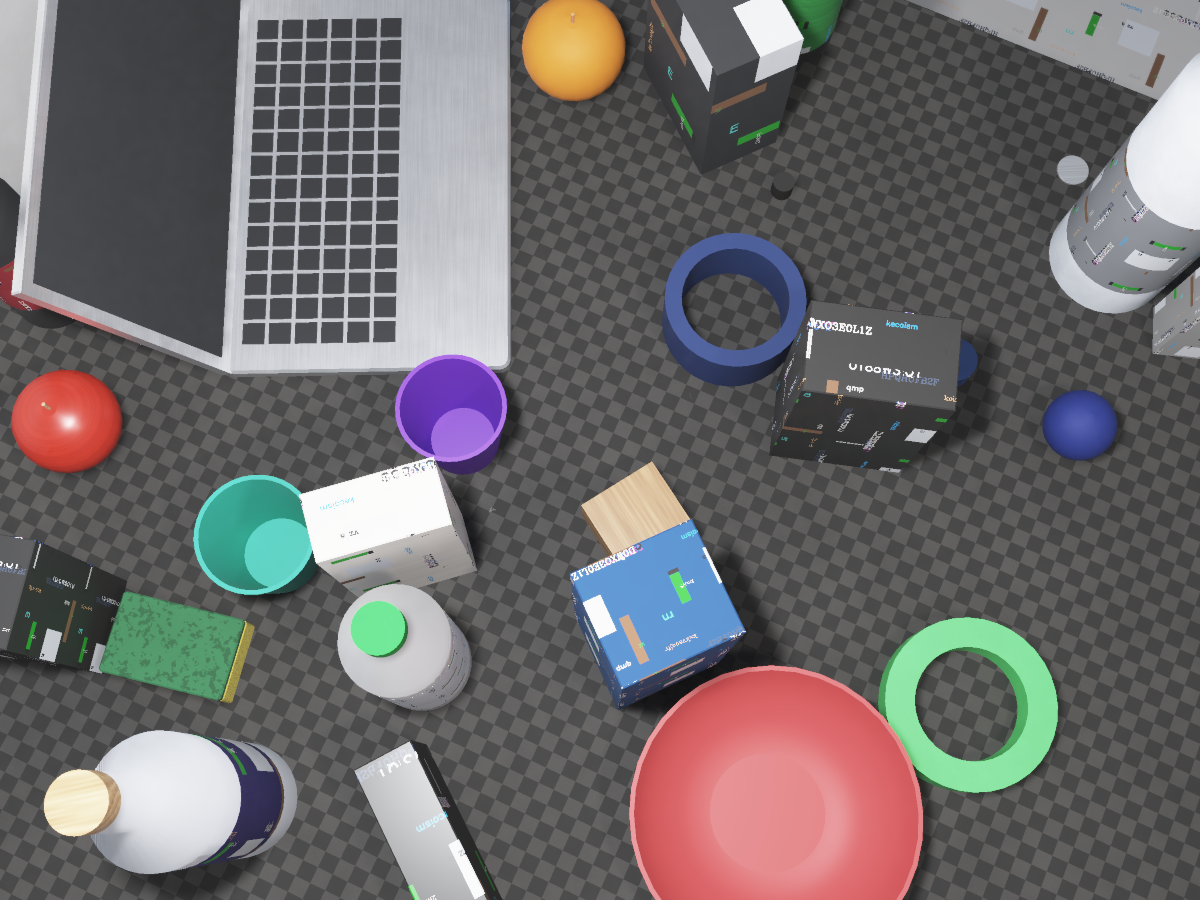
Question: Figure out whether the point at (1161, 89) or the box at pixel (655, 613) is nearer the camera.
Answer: The box at pixel (655, 613)

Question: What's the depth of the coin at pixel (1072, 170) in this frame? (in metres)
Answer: 1.038 m

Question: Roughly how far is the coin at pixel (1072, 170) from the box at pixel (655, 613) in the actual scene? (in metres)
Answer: 0.524 m

